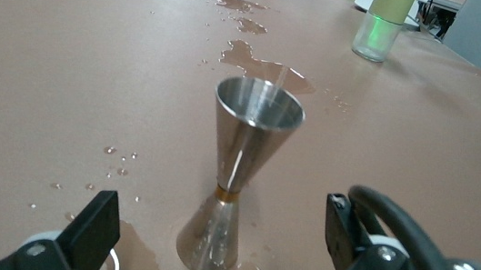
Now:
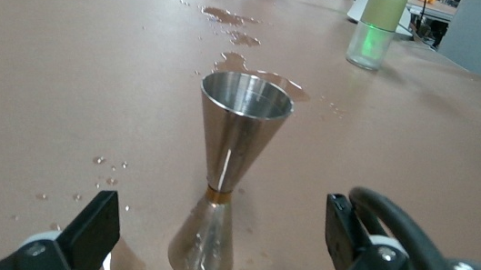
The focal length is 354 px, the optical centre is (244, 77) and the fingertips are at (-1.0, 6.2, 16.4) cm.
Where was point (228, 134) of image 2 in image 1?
[240, 139]
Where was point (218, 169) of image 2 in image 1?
[228, 170]
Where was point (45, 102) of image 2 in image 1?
[56, 89]
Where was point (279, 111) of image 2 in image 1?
[290, 119]
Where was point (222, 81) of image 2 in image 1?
[235, 85]
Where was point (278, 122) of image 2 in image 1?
[289, 131]
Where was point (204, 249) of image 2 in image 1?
[211, 243]
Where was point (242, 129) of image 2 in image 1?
[253, 137]
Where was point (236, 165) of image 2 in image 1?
[246, 168]
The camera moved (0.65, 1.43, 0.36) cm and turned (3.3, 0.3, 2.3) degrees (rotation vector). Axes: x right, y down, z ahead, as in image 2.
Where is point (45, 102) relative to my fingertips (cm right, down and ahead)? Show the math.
Same point in image 1: (56, 89)
Lens distortion: small
Corrected for the turn = (56, 89) rotated by (-3.3, -0.3, -2.3) degrees = (54, 117)
Parallax in y = 117 - 102 = 15 px
Pixels from centre = 117 - 77 = 40 px
Depth = (focal length * move down - pixels from centre * move ahead) / parallax = (354 * 1.43 - 40 * 0.36) / 15 = (506.22 - 14.4) / 15 = 491.82 / 15 = 32.8 cm
Right of the camera ~ -18.7 cm
Down from the camera ~ 2.3 cm
Offset = (right, down, depth) - fingertips = (-18.7, 2.3, 32.8) - (-1.0, 6.2, 16.4) = (-17.7, -3.9, 16.4) cm
Is that point where the fingertips would close? no
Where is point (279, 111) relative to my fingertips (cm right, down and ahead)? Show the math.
Same point in image 1: (290, 119)
Lens distortion: small
Corrected for the turn = (290, 119) rotated by (-3.3, -0.3, -2.3) degrees = (291, 138)
Parallax in y = 138 - 111 = 27 px
Pixels from centre = 138 - 77 = 61 px
Depth = (focal length * move down - pixels from centre * move ahead) / parallax = (354 * 1.43 - 61 * 0.36) / 27 = (506.22 - 21.96) / 27 = 484.26 / 27 = 17.9 cm
Right of the camera = (x - centre x) * depth / focal length = (279 - 244) * 17.9 / 354 = 1.8 cm
Down from the camera = (y - centre y) * depth / focal length = (111 - 77) * 17.9 / 354 = 1.7 cm
Offset = (right, down, depth) - fingertips = (1.8, 1.7, 17.9) - (-1.0, 6.2, 16.4) = (2.8, -4.5, 1.5) cm
Is that point where the fingertips would close? no
